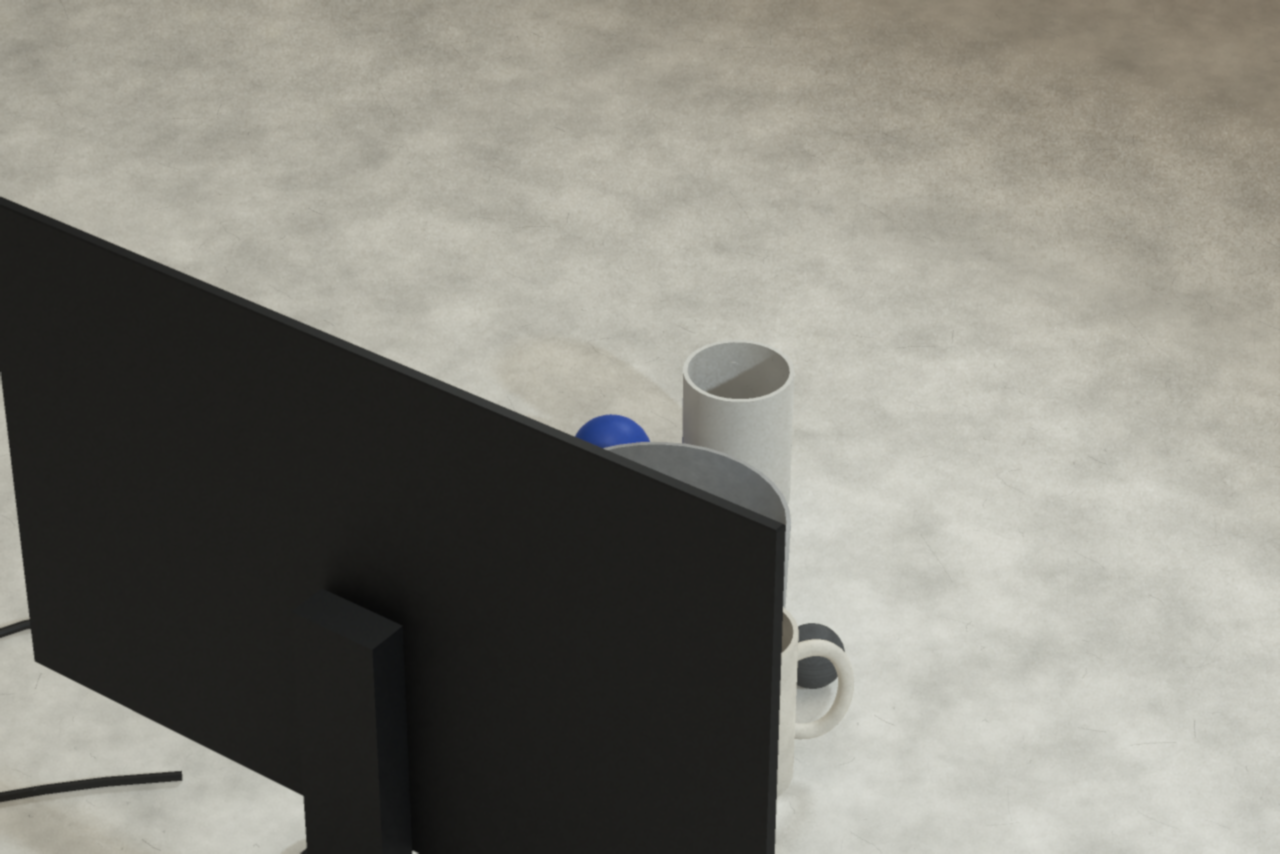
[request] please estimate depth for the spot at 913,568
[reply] 2.38 m.
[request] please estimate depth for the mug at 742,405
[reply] 2.36 m.
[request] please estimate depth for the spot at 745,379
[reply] 2.44 m.
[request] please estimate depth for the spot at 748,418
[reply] 2.37 m.
